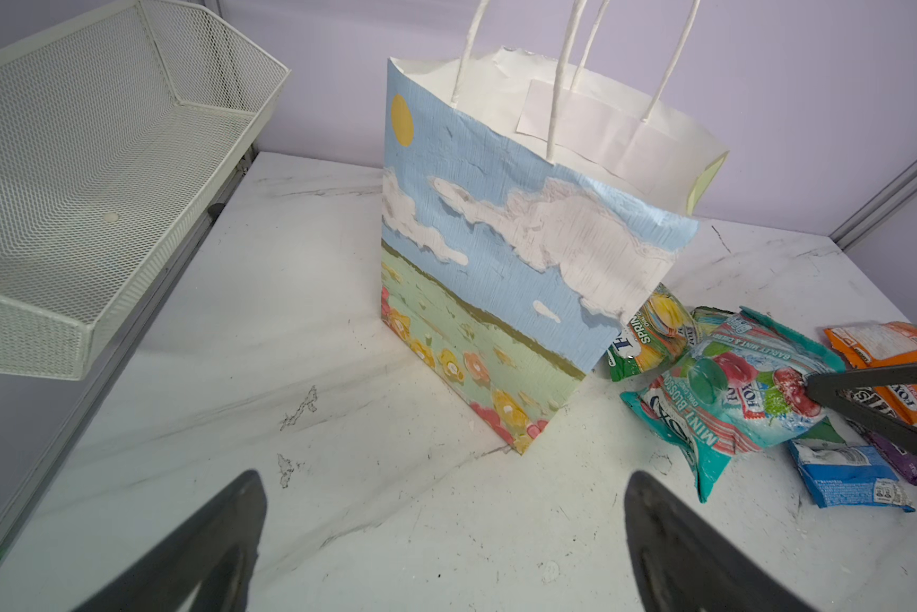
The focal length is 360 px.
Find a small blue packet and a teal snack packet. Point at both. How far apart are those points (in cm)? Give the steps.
Small blue packet: at (847, 475), depth ≈ 37.5 cm
Teal snack packet: at (727, 405), depth ≈ 29.0 cm
Gap across the image ≈ 21.5 cm
Depth gap = 37.5 - 29.0 = 8.5 cm
Distance = sqrt(gap across the image^2 + depth gap^2) = sqrt(21.5^2 + 8.5^2) = 23.1 cm
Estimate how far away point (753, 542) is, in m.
0.341
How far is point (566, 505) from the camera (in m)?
0.336
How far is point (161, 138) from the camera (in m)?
0.379
